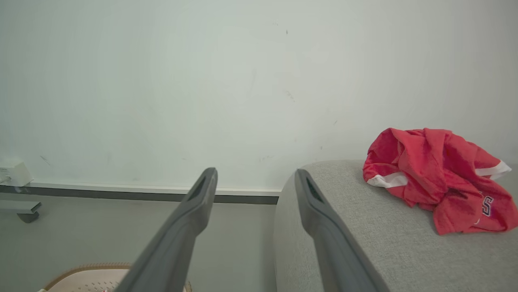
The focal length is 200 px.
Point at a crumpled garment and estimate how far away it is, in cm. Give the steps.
Pixel: (436, 178)
Endpoints: (428, 210), (471, 143)
Span in the image = sqrt((471 - 428)^2 + (210 - 143)^2) = 80 px
Actual span ≈ 10.3 cm
Distance = focal length * actual span / span in the image = 200 * 10.3 / 80 = 25.8 cm
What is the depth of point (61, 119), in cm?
64.3
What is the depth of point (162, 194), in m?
0.783
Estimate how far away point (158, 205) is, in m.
0.783
